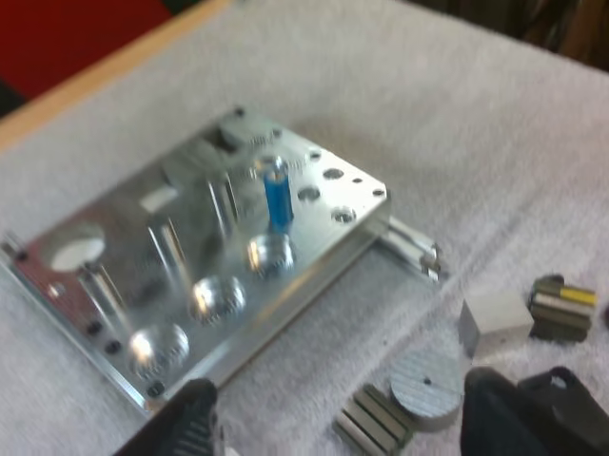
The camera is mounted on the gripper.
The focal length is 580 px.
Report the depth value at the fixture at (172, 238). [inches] About 15.5 in.
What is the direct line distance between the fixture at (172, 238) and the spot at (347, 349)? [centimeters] About 14.8 cm.
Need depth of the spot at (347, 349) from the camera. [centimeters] About 42.5 cm.
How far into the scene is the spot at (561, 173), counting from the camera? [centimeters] About 52.9 cm.
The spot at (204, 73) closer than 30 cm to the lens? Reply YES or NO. NO.
